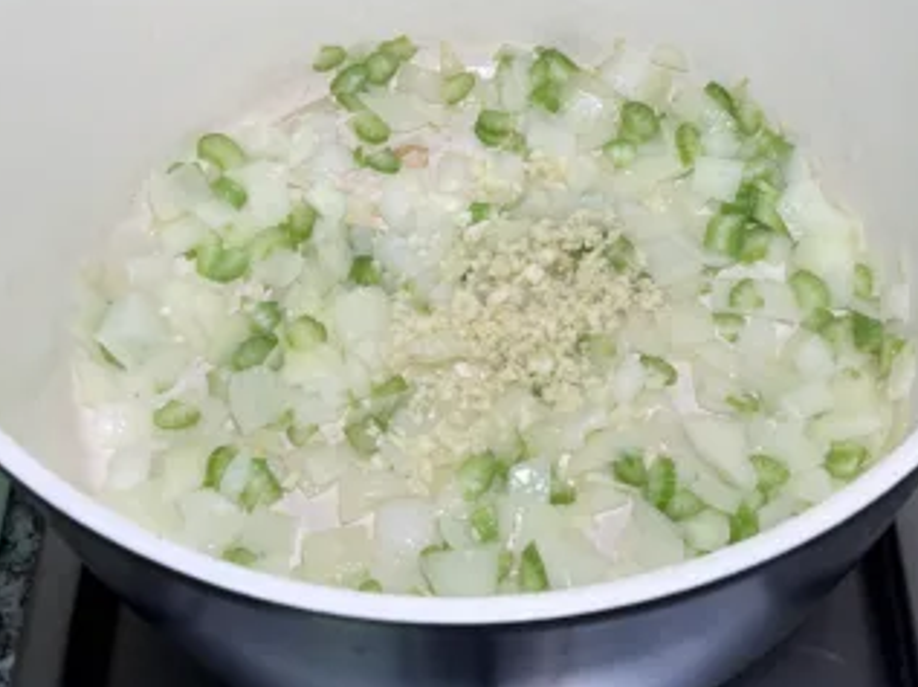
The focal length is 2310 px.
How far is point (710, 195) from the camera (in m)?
0.613
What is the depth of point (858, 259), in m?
0.600
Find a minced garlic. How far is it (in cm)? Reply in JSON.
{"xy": [514, 329], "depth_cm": 57.4}
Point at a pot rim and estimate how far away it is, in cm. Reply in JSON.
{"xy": [479, 604], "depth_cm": 42.0}
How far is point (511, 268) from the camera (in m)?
0.589
